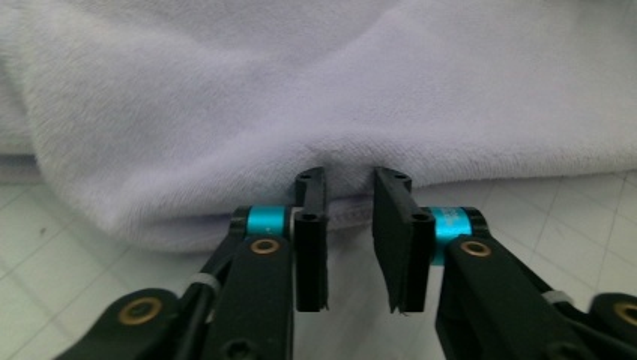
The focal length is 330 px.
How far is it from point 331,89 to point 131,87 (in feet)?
0.260

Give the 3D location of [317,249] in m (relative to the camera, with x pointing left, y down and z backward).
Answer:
(0.000, 0.016, -0.074)

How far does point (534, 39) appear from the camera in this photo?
0.185m

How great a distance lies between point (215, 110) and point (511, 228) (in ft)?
0.406

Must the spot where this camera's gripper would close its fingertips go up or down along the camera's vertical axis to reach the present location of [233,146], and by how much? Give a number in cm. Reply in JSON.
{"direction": "up", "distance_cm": 1.9}

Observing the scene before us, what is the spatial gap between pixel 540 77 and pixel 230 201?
0.174 meters

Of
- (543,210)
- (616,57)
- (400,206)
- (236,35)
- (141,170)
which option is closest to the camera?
(400,206)

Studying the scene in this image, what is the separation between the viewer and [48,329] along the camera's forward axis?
9.9 cm

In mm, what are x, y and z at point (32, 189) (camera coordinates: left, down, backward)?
(100, 3, -112)

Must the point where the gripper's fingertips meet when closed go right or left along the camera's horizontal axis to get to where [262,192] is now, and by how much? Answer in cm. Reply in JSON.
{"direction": "left", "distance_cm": 2.8}

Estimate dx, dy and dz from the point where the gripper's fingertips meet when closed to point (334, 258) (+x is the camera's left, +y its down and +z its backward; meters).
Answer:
(0.004, 0.021, -0.003)

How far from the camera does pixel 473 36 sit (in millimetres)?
182

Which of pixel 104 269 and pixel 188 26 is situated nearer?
pixel 104 269

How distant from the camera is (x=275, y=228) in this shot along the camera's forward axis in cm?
8.3

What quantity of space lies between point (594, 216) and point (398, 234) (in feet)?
0.353

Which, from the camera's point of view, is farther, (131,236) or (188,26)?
(188,26)

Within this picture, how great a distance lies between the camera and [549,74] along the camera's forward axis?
6.85 inches

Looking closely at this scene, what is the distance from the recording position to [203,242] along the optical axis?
9.5 centimetres

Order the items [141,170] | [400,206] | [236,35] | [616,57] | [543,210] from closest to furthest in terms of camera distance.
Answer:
[400,206] < [141,170] < [543,210] < [236,35] < [616,57]

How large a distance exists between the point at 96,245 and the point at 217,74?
7.8 cm

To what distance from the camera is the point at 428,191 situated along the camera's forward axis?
119 mm

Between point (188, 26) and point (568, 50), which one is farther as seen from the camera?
point (568, 50)

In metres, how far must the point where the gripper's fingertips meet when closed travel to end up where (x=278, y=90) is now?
0.060

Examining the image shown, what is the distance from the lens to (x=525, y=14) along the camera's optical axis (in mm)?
193

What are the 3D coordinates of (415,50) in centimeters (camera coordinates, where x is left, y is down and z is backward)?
(-5.1, -6.9, -17.1)

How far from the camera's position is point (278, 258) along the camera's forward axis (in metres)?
0.066
